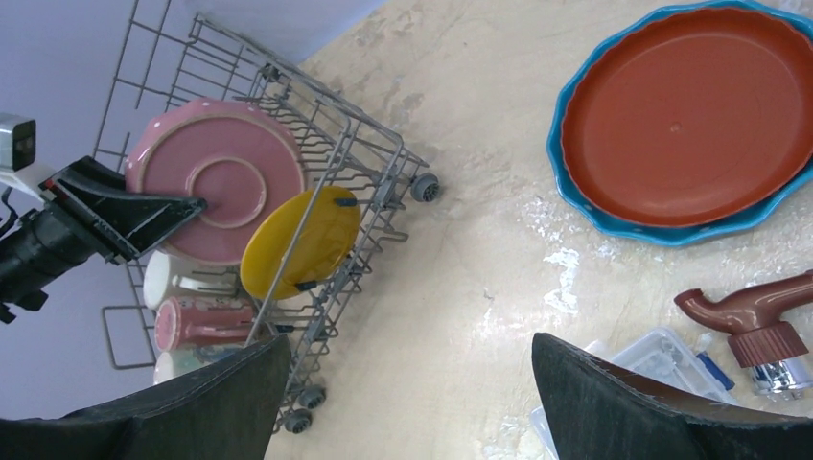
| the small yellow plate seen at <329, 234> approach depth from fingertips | 24.2cm |
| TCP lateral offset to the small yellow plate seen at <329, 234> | left: 8.3cm |
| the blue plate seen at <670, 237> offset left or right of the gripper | right: 19.8cm |
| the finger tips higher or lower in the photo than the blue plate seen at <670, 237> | lower |
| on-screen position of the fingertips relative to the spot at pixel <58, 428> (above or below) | above |
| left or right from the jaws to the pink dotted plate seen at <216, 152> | left |
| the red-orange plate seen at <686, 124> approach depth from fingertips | 21.6cm |
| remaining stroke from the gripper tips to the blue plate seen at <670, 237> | 14.4cm |
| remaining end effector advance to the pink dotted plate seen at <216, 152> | 30.0cm |
